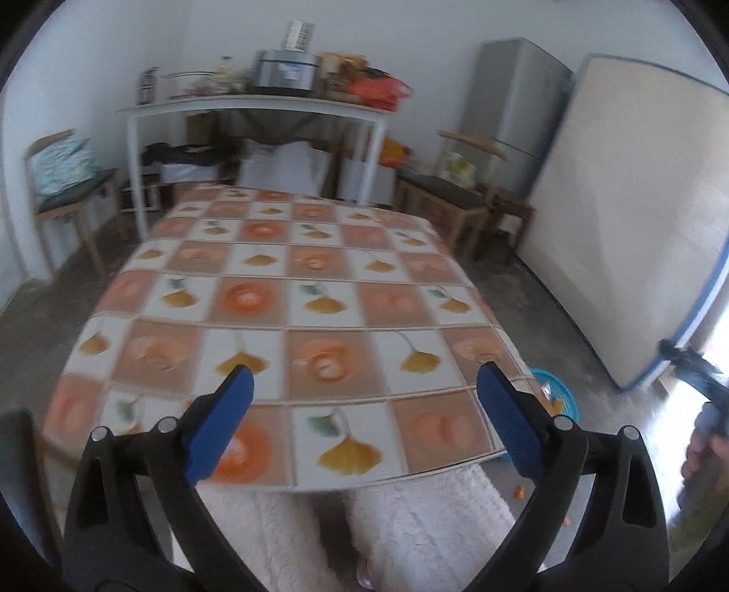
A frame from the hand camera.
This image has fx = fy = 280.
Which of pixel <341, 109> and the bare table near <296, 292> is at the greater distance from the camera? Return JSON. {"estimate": "pixel <341, 109>"}
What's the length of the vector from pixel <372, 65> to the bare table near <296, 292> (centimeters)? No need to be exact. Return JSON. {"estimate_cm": 224}
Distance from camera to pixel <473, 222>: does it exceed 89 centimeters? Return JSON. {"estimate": true}
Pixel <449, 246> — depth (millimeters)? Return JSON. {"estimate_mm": 1284}
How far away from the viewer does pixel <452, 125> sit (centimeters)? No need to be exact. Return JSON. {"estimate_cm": 210}
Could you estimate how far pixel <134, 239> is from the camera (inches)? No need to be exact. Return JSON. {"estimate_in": 45}
